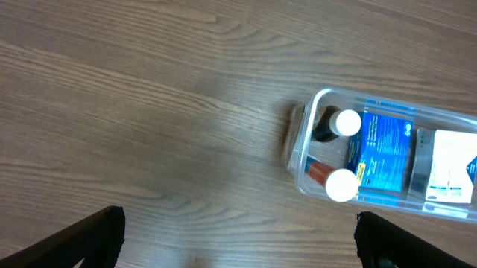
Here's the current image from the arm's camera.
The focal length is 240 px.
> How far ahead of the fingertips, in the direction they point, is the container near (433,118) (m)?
0.226 m
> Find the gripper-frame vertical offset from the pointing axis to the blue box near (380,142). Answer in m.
down 0.094 m
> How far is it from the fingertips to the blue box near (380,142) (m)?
0.334 m
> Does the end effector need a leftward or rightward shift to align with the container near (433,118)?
right
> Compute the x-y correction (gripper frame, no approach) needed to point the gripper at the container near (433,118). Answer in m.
right 0.258 m, then down 0.049 m
